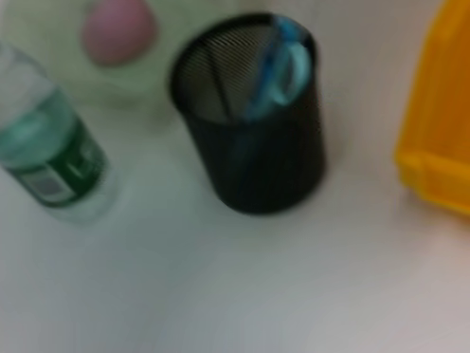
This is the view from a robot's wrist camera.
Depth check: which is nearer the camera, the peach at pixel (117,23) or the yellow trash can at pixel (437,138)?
yellow trash can

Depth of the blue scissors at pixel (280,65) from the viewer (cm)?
32.1

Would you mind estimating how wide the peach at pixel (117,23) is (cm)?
6.5

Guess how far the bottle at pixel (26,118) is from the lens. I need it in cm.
33.0

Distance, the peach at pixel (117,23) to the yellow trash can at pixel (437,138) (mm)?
252

